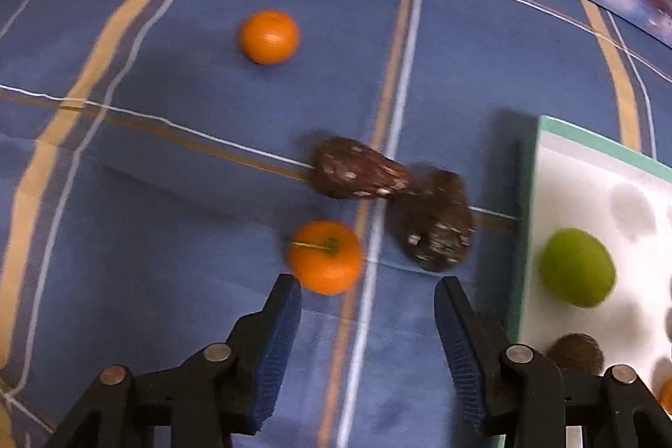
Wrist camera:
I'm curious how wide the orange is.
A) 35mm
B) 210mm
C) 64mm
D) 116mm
A) 35mm
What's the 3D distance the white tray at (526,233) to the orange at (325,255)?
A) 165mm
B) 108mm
B) 108mm
